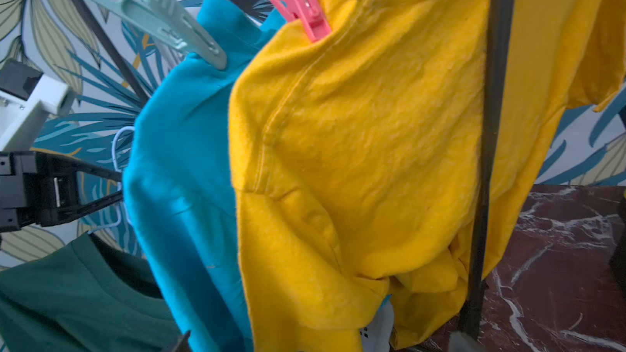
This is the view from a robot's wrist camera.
Prompt: How far would my fingertips travel in a straight line to get to the red-pink clothespin near (300, 5) (cm)? Number only.
Response: 16.1

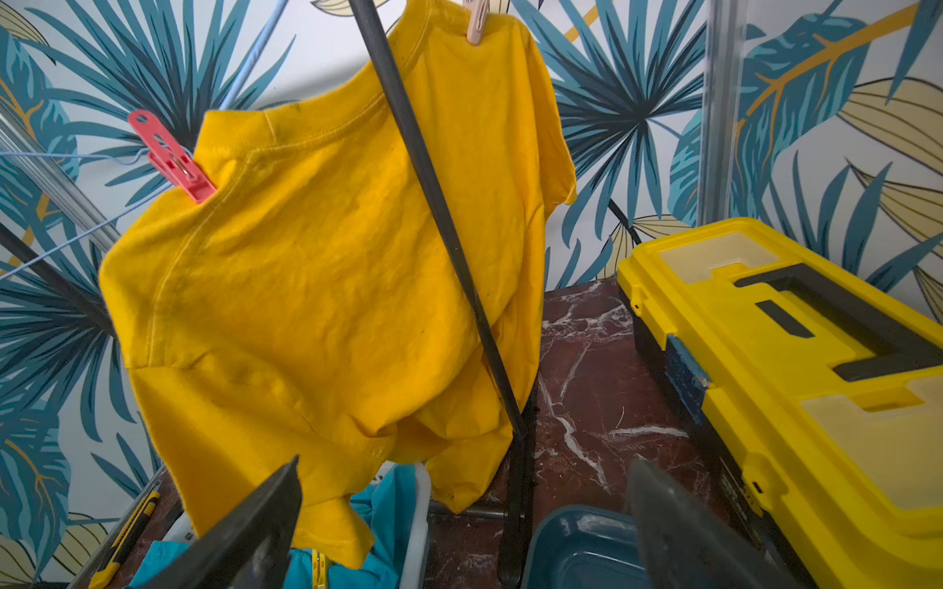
Prompt: How far would my fingertips travel in a straight line to get to the peach clothespin near (475, 23) (cm)? Number only.
Response: 34.5

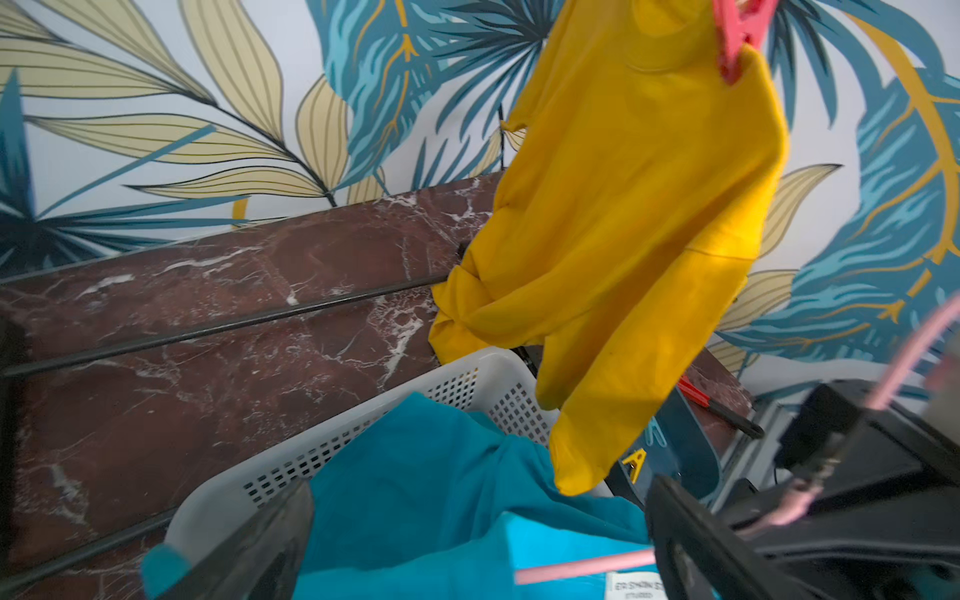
Prompt: How far would my fingertips travel in a straight line to get to the perforated white basket near (363, 431) (cm)? Number only.
Response: 25.7

